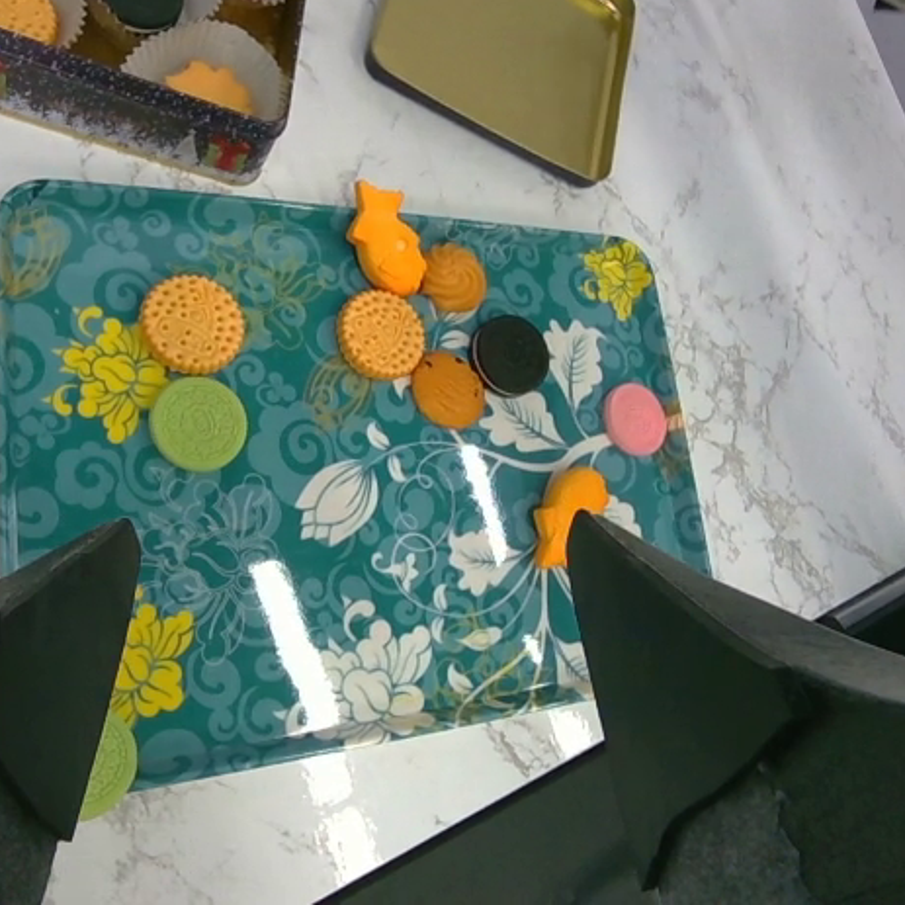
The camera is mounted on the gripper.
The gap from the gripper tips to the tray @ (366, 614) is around 23.0 centimeters.
